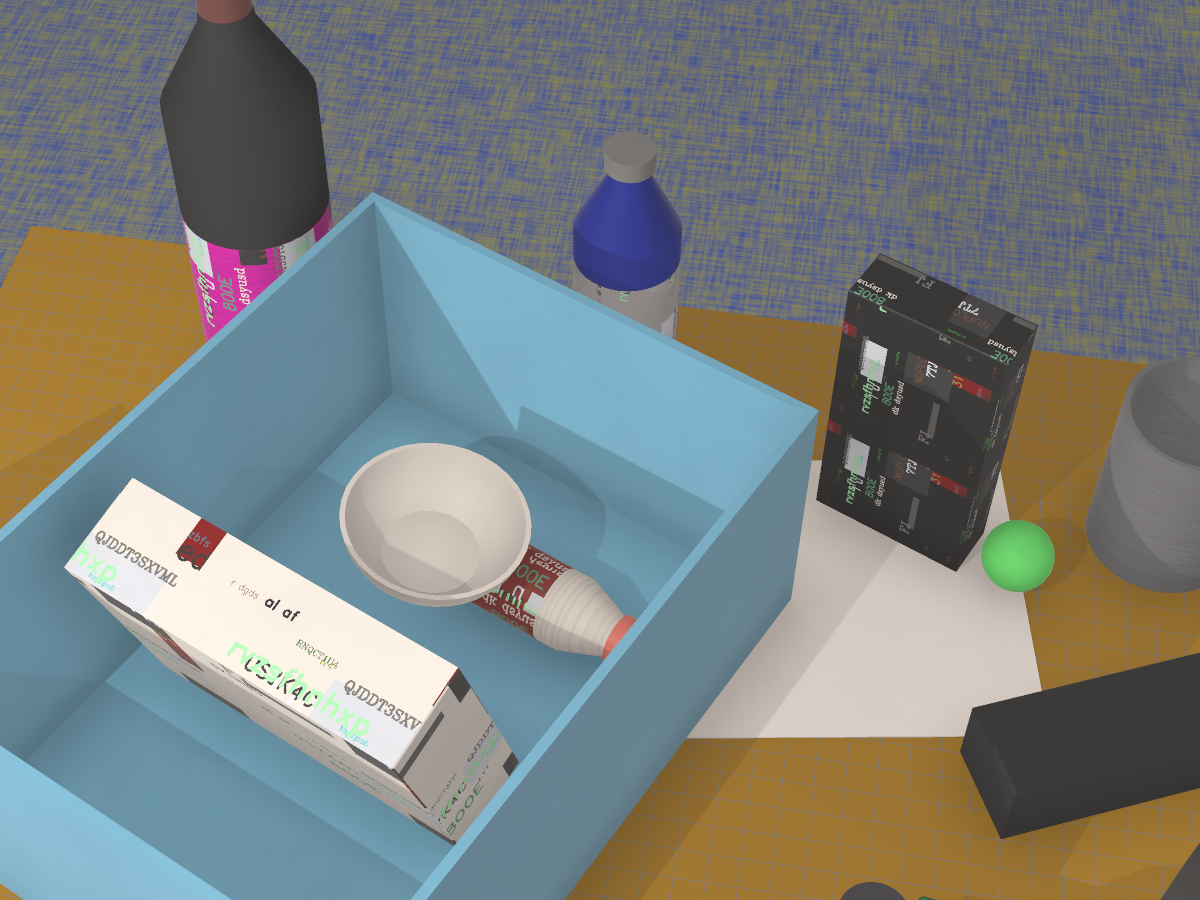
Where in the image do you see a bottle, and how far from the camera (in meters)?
[243,157], 1.109 meters

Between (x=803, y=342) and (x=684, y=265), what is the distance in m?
1.16

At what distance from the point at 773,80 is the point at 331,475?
1602mm

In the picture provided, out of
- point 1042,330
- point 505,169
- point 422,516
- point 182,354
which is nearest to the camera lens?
point 422,516

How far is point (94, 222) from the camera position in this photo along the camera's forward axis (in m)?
2.52

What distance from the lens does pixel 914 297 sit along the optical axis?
43.41 inches

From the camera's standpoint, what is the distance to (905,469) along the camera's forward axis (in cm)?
117.7

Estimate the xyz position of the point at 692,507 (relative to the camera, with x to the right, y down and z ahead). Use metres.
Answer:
(0.055, 0.034, 1.185)

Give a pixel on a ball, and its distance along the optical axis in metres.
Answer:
(1017, 555), 1.173 metres

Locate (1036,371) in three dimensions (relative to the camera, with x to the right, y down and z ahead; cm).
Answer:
(28.7, -5.2, 132.1)

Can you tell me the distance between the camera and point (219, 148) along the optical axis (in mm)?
1104

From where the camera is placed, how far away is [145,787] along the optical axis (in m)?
1.10

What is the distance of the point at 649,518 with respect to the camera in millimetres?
1219

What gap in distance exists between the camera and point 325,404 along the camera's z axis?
4.023 ft

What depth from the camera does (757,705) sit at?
1149mm

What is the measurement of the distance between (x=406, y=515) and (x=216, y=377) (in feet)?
0.45

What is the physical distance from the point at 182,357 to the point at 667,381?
1.216 feet

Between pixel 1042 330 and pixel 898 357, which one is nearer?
pixel 898 357
